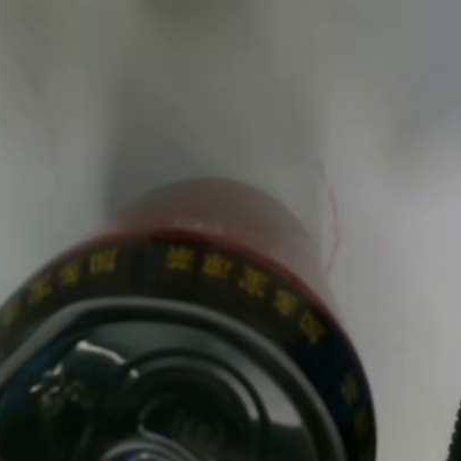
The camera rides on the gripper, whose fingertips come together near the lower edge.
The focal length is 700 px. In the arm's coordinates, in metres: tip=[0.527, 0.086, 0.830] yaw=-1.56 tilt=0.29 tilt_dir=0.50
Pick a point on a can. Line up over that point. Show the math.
Can: pixel (165, 380)
Where the gripper would land: (170, 450)
Gap right in the image ≈ 0.001 m
Gap up in the image ≈ 0.020 m
Image right, in the arm's axes = (cos(yaw), sin(yaw)) = (cos(-1.56), sin(-1.56)) = (0.011, -1.000)
Image up, in the arm's axes = (-sin(yaw), cos(yaw)) = (1.000, 0.011)
Move = gap right × image right + gap up × image up = 0.001 × (0.011, -1.000) + 0.020 × (1.000, 0.011) = (0.020, -0.001) m
Target = tip + move = (0.527, 0.086) + (0.020, -0.001) = (0.547, 0.085) m
Length of the move = √(0.020² + (-0.001)²) = 0.02002 m
Already lined up (within 0.02 m)? 0.02002 ≥ 0.02, so no
